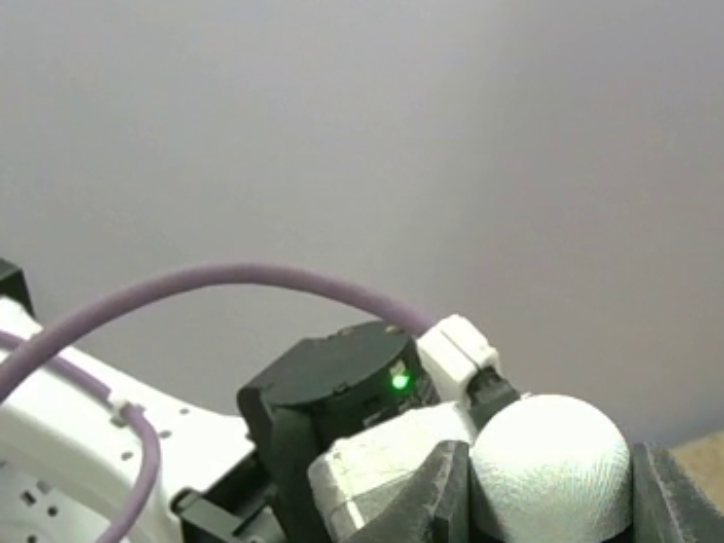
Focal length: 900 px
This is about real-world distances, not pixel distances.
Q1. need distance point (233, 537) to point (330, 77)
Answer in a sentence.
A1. As the crow flies, point (233, 537) to point (330, 77) is 17.4 in.

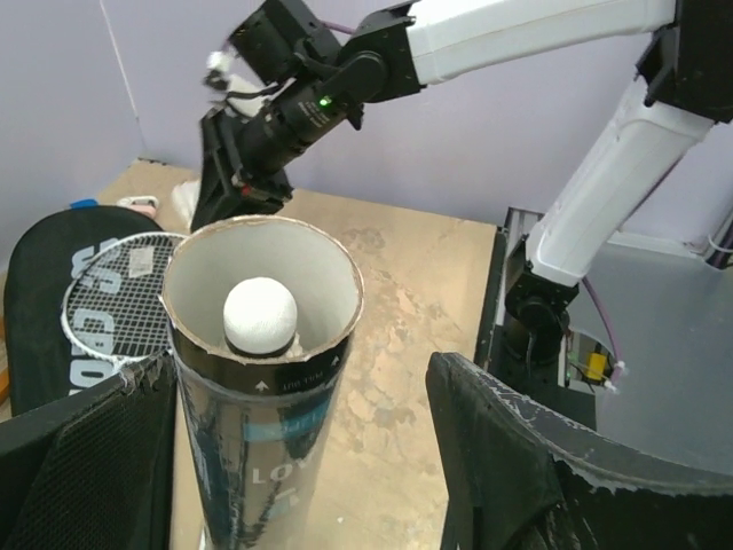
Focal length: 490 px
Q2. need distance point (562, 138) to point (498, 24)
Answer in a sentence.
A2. As the crow flies, point (562, 138) to point (498, 24) is 16.5 in.

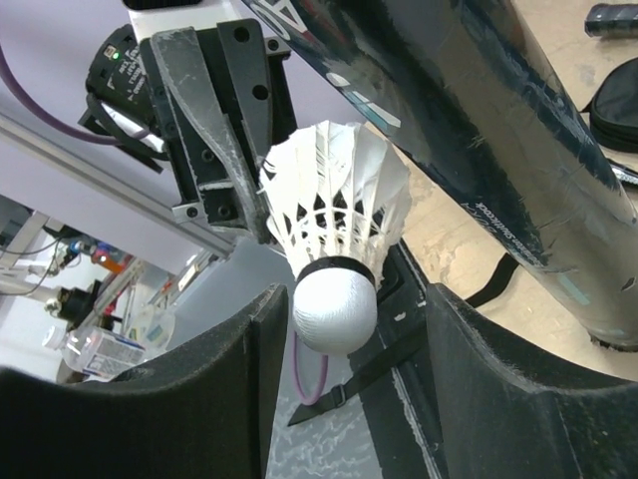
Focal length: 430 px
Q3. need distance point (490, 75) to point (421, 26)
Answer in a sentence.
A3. As the crow flies, point (490, 75) to point (421, 26) is 1.3 in.

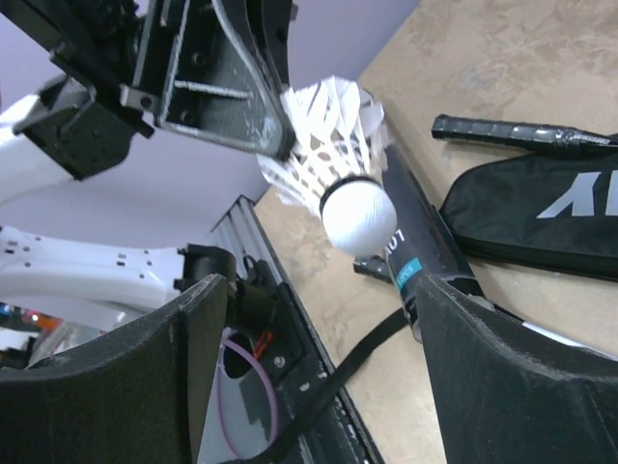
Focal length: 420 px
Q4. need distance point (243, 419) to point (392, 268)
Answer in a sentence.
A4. As the crow flies, point (243, 419) to point (392, 268) is 12.1 in.

